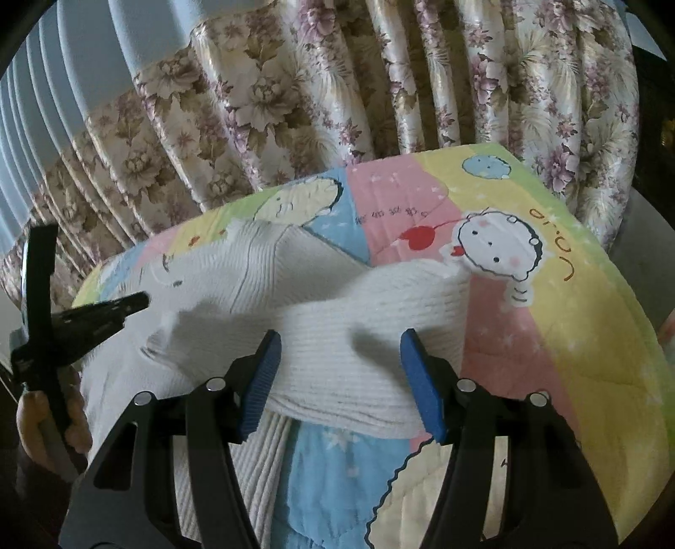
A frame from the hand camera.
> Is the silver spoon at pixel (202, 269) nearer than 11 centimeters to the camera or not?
This photo doesn't show any silver spoon.
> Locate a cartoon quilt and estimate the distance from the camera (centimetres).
(549, 304), 16 centimeters
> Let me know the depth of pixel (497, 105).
40 centimeters.
